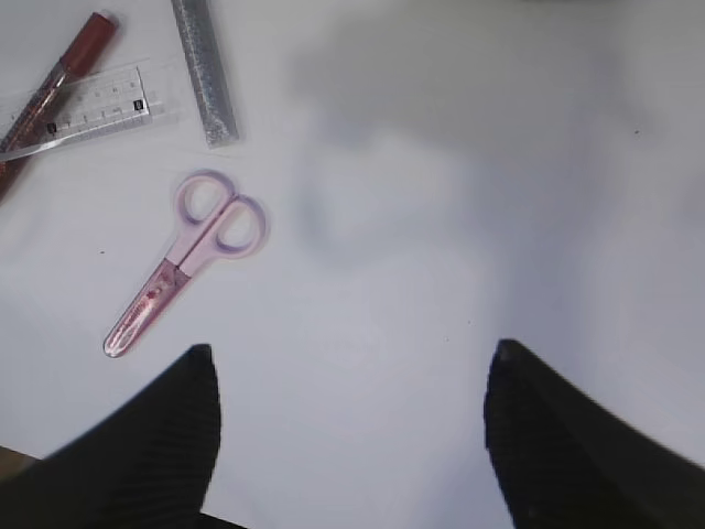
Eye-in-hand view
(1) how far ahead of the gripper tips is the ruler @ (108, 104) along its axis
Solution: Approx. 0.194 meters
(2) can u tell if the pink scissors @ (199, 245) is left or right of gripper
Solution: Left
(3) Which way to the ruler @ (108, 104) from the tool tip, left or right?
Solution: Left
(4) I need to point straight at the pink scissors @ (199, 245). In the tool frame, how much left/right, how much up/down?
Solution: Left by 0.080 meters / down by 0.051 meters
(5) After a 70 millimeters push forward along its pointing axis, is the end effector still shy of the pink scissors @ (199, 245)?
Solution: Yes
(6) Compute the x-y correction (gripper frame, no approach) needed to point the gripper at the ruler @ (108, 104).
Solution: Left by 0.123 meters / up by 0.022 meters
